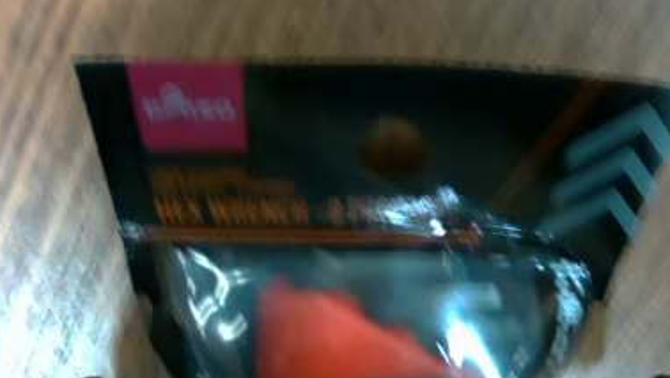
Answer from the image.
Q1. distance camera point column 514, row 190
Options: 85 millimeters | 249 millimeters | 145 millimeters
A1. 85 millimeters

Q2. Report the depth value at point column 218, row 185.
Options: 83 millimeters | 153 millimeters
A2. 83 millimeters

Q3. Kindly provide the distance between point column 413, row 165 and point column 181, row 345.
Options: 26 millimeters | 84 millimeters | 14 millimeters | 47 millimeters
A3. 47 millimeters

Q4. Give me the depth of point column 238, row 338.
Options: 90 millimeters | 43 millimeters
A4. 90 millimeters

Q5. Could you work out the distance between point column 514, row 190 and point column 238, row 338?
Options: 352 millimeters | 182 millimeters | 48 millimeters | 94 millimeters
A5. 48 millimeters

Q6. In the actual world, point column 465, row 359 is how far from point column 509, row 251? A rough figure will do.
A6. 19 millimeters

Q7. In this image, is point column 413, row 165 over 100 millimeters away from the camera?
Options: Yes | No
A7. No

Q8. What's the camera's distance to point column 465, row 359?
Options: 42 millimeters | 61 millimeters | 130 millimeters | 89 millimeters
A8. 89 millimeters

